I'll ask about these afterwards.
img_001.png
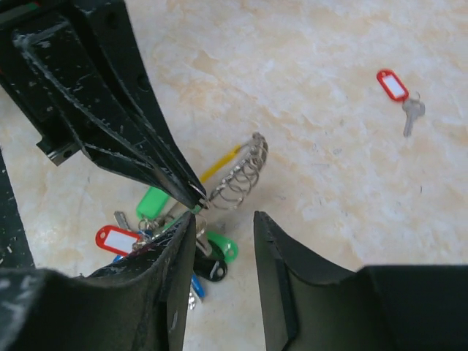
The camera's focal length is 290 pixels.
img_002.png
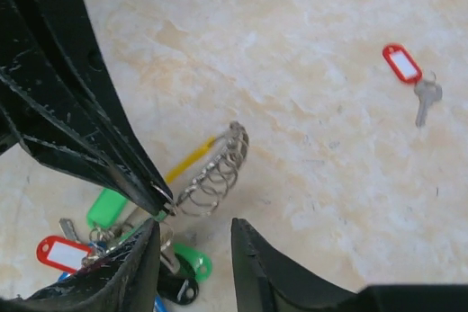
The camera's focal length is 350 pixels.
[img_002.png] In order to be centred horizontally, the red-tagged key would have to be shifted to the left.
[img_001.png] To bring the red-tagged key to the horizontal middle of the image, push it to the left.
